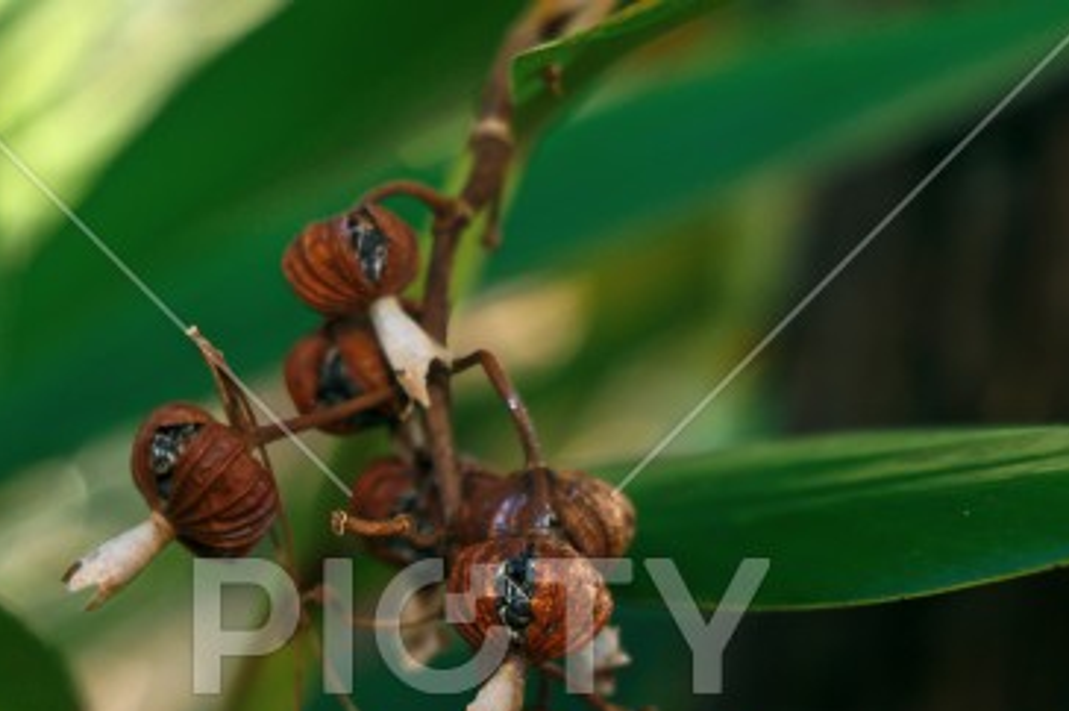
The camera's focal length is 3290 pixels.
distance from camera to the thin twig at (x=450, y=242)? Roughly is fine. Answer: Approximately 12 inches.
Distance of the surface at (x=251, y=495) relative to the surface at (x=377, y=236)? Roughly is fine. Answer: I'd say 1 inch.
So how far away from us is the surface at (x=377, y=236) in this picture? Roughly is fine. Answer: Looks like 12 inches.
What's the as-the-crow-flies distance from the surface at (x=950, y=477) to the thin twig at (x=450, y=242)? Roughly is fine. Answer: The distance is about 2 inches.
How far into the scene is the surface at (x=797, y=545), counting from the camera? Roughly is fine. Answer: 13 inches or so.
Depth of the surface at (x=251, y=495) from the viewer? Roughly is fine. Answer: It's roughly 12 inches from the lens.
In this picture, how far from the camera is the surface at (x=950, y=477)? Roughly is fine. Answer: Looks like 12 inches.
